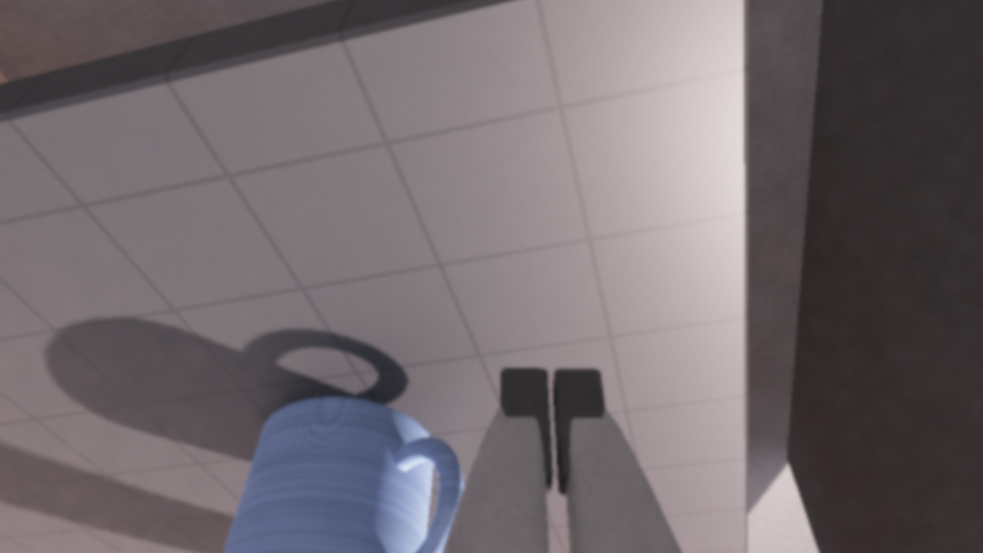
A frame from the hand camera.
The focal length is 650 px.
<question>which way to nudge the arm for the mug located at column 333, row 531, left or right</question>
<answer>Left.</answer>
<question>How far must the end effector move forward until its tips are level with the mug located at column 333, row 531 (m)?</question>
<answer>Roughly 0.035 m.</answer>
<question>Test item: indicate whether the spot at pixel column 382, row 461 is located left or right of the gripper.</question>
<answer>Left.</answer>
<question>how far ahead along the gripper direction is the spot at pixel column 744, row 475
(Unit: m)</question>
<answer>Roughly 0.096 m.</answer>
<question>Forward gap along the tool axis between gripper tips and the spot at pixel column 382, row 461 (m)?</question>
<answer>Roughly 0.068 m.</answer>
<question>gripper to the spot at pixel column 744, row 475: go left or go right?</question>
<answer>Right.</answer>
